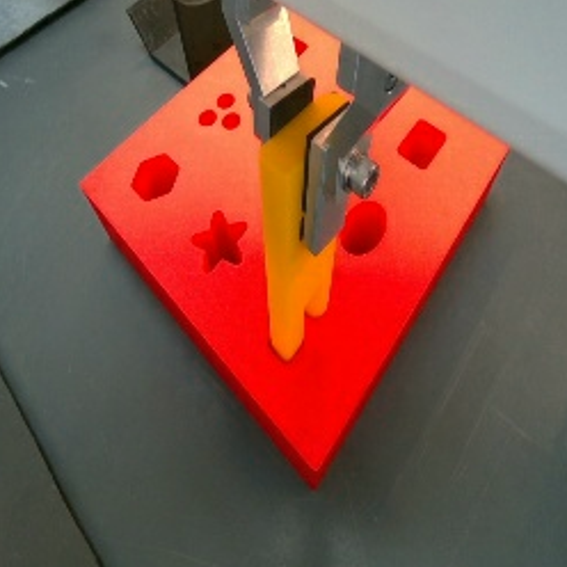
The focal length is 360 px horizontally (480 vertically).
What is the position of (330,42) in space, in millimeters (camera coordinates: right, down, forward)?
(43, -164, 324)

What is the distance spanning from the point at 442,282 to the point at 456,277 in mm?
12

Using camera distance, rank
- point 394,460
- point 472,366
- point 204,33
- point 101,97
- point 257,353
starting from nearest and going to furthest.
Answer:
point 257,353 → point 394,460 → point 472,366 → point 204,33 → point 101,97

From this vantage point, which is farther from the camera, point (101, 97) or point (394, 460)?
point (101, 97)

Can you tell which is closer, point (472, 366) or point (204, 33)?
point (472, 366)

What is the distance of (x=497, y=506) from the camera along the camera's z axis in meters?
0.22

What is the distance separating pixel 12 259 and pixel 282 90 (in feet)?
0.99

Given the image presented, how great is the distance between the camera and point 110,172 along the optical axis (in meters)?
0.27

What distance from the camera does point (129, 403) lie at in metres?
0.25

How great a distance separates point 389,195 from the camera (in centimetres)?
25.2

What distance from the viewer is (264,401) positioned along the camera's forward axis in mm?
201

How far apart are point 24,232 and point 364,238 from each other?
29.9cm

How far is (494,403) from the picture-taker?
0.24 m

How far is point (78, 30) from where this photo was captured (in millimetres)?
435

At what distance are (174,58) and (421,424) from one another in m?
0.36

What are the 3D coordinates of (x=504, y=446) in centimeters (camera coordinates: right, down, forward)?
(14.3, 8.0, 23.2)

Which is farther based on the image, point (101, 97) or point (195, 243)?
point (101, 97)

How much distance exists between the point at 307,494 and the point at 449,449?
9.5 centimetres

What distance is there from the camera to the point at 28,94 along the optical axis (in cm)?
39.1

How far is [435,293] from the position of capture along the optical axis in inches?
10.90

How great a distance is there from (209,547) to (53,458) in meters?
0.12

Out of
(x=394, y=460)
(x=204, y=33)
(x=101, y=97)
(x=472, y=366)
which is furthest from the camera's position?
(x=101, y=97)

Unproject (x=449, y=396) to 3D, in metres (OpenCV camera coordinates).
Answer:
(0.114, 0.058, 0.246)
